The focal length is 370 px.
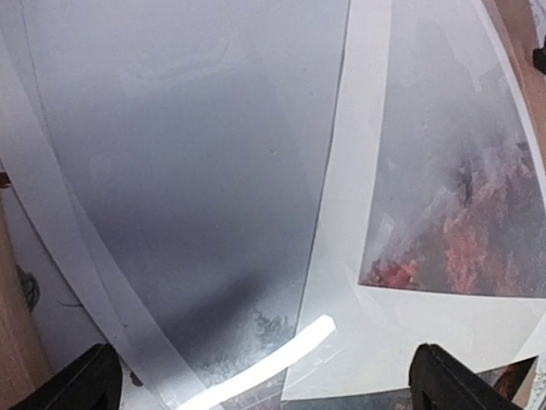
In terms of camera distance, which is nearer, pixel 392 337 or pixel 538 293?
pixel 392 337

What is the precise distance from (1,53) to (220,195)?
0.09 metres

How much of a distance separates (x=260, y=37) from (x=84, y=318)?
11.9 cm

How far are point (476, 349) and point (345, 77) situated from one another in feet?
0.59

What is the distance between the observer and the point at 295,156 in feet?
0.46

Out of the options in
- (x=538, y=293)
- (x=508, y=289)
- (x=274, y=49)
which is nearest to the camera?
(x=274, y=49)

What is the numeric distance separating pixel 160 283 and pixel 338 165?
0.08 meters

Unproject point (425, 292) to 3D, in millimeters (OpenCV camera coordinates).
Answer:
(76, 44, 172)

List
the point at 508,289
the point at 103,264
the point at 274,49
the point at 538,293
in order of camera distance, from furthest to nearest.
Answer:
the point at 538,293 → the point at 508,289 → the point at 274,49 → the point at 103,264

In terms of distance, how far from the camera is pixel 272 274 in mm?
134

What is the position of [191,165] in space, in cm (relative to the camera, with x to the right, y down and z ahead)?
(-2.7, -1.3, 12.1)

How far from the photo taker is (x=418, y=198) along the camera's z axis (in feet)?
0.56

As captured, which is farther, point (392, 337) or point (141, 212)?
point (392, 337)

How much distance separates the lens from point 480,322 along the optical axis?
0.20 metres

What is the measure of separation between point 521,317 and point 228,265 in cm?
23.5

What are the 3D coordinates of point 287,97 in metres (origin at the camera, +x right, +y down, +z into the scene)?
(0.006, -0.041, 0.138)

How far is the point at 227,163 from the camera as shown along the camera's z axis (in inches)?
4.98

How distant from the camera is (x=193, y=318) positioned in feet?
0.39

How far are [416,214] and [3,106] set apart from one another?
175 millimetres

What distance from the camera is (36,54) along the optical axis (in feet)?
0.32

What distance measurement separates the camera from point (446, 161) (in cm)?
18.1

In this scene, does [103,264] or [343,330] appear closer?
[103,264]

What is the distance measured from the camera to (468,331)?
192mm
